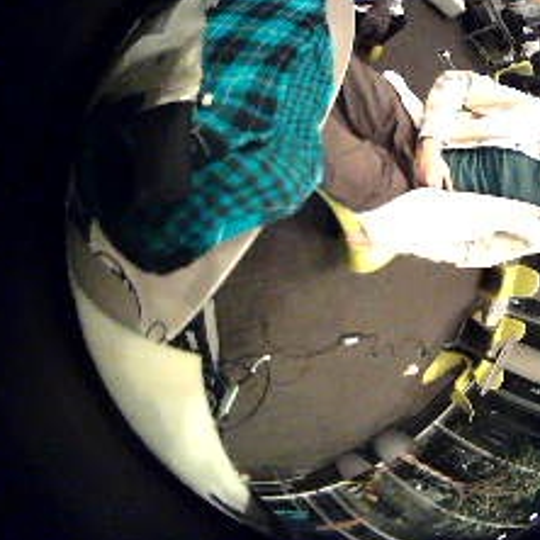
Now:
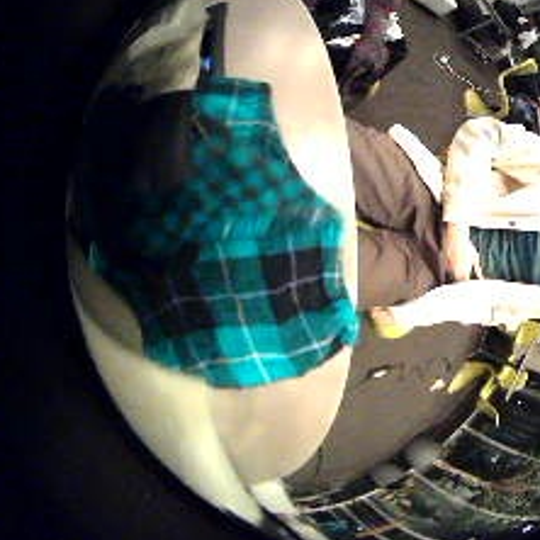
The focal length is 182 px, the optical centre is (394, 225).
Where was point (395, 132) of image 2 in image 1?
[388, 74]
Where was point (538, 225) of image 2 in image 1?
[503, 142]
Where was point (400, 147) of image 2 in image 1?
[390, 83]
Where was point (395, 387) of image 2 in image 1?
[366, 363]
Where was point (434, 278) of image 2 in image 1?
[407, 182]
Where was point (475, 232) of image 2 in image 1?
[447, 152]
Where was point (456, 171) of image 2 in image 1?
[432, 101]
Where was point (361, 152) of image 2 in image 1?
[358, 74]
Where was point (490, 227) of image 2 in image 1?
[460, 147]
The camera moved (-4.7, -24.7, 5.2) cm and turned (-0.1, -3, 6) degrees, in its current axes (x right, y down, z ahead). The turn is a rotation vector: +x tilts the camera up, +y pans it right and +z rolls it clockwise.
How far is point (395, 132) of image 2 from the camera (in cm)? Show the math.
Same point in image 1: (388, 74)
Lens distortion: too large to triangulate
Depth by eye ≈ 41.8 cm
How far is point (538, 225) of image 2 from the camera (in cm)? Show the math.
Same point in image 1: (503, 142)
Lens distortion: too large to triangulate
Depth by eye ≈ 34.9 cm
